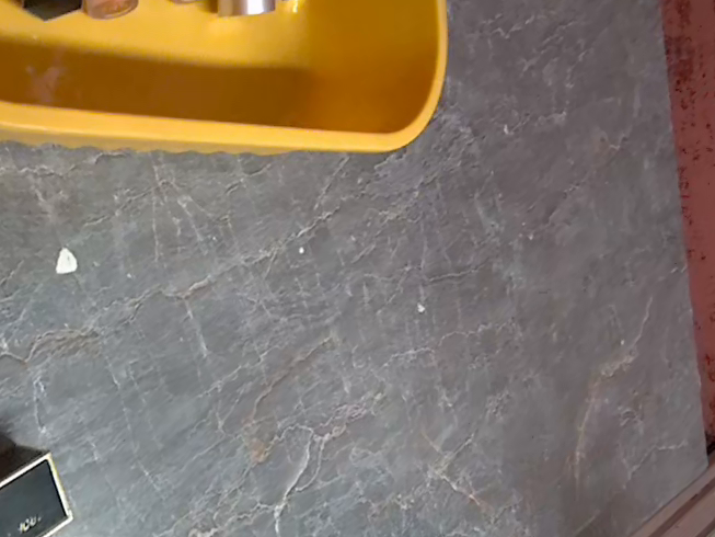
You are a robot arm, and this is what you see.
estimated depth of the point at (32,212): 24 cm
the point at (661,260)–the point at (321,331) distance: 42 cm
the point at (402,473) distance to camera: 40 cm
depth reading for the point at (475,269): 47 cm
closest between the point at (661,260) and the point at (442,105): the point at (442,105)
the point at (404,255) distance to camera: 41 cm
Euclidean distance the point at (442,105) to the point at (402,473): 19 cm
